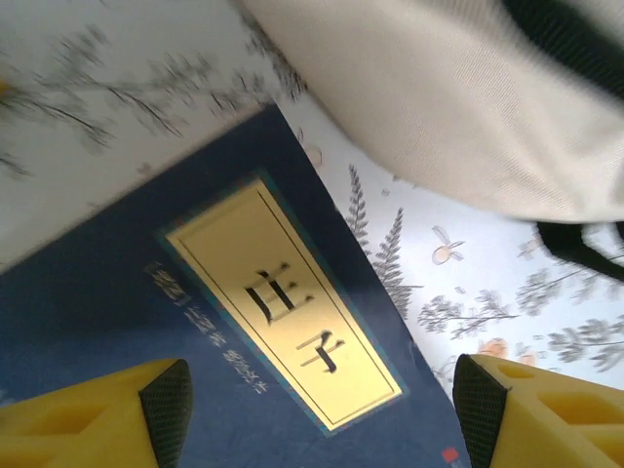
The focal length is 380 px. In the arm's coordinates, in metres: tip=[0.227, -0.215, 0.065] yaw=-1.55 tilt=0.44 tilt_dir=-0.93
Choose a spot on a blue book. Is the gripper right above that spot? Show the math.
Blue book: pixel (117, 322)
Going straight down, the gripper lands at: (289, 327)
Gap right in the picture ≈ -0.049 m
Gap up in the picture ≈ 0.008 m
Picture right, in the arm's axes = (cos(yaw), sin(yaw)) = (cos(-1.55), sin(-1.55)) = (0.021, -1.000)
Picture up, in the arm's axes = (-sin(yaw), cos(yaw)) = (1.000, 0.021)
Move = gap right × picture right + gap up × picture up = -0.049 × (0.021, -1.000) + 0.008 × (1.000, 0.021) = (0.007, 0.049) m
New position = tip + move = (0.227, -0.215) + (0.007, 0.049) = (0.234, -0.166) m
Length of the move = √(0.007² + 0.049²) = 0.049 m
Lined up (within 0.02 m)? 0.049 ≥ 0.02, so no
